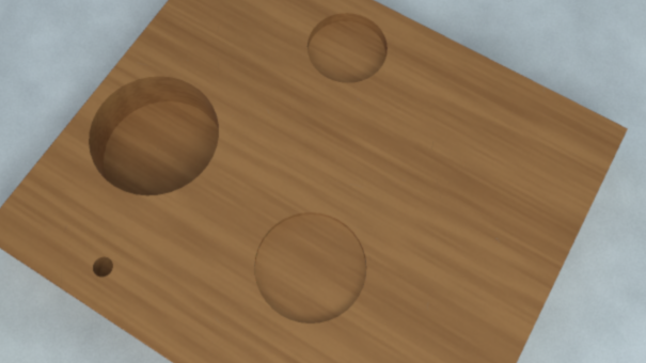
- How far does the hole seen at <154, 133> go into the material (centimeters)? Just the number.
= 2.5
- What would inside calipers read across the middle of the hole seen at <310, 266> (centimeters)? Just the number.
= 4.4
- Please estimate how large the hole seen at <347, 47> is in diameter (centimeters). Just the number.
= 3.6
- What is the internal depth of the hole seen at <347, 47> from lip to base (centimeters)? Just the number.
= 0.7
